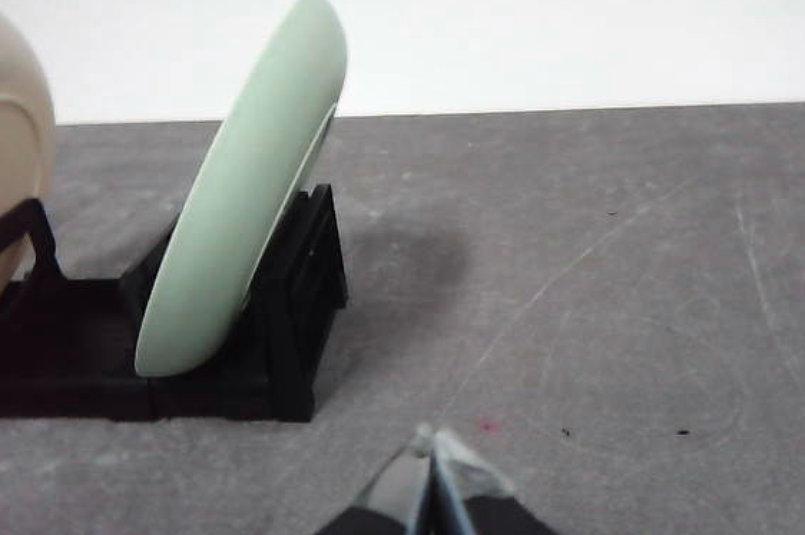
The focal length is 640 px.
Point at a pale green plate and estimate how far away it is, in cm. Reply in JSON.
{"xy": [265, 146], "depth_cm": 23.2}
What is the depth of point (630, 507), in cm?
26.3
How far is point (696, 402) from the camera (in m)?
0.312
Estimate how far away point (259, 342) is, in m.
0.319
